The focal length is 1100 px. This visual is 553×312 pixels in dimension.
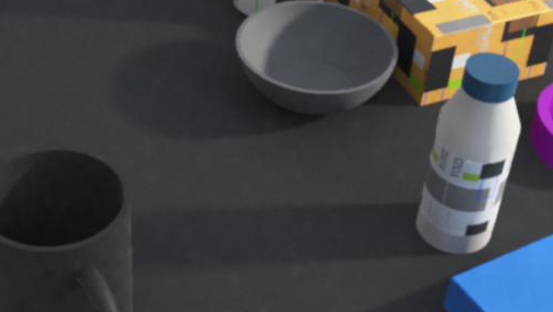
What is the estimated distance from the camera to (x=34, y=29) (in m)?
0.81

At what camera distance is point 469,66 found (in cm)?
60.1

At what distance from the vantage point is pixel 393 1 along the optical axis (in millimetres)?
770

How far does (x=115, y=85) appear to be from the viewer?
2.506 ft

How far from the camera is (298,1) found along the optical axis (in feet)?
2.59

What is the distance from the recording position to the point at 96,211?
579mm

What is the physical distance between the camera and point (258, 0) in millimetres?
819

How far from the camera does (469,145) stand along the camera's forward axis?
609 mm

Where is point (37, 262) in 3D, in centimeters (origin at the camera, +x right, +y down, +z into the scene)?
(-11.1, 4.9, 50.7)

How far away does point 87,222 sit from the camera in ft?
1.93
